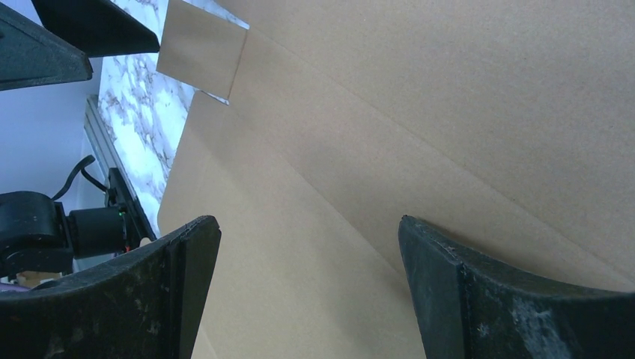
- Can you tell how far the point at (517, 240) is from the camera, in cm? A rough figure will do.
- Seen from the camera, the point at (517, 240) lies at a depth of 12cm.
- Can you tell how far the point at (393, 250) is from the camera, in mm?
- Along the camera's viewing axis, the point at (393, 250) is 159mm out.
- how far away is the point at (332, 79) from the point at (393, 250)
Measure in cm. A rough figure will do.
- The vector from the point at (393, 250) to the point at (332, 79) has a length of 10cm.
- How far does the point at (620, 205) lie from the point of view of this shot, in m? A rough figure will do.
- The camera is separated from the point at (620, 205) by 0.10m.
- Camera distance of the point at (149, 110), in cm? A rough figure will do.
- Looking through the camera, the point at (149, 110) is about 38cm away.
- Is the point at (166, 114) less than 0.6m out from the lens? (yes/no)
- Yes
